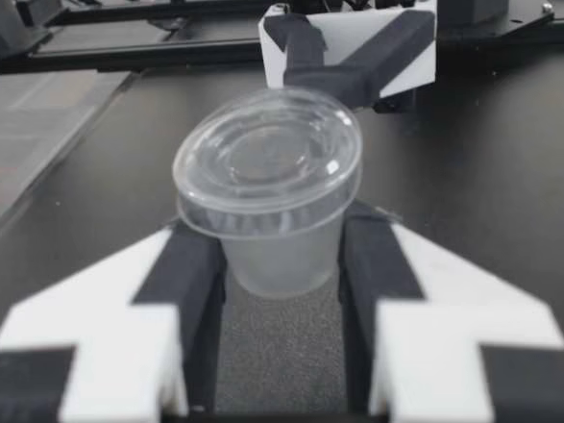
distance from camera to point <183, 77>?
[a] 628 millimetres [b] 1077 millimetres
[a]
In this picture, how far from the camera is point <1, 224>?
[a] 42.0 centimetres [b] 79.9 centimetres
[a]
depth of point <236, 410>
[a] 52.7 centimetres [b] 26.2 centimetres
[b]
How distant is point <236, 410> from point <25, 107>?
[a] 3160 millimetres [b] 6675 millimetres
[a]
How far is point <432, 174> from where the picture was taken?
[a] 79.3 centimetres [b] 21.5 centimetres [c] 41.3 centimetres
[c]
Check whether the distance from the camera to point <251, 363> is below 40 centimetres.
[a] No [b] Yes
[b]
